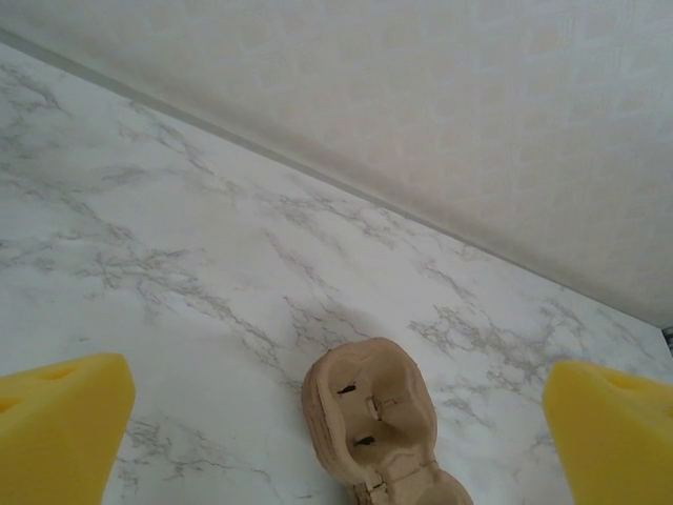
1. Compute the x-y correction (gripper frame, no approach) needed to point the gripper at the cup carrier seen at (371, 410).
2.8 centimeters to the right; 23.2 centimeters down.
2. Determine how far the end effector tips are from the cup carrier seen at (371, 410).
29.5 centimeters.
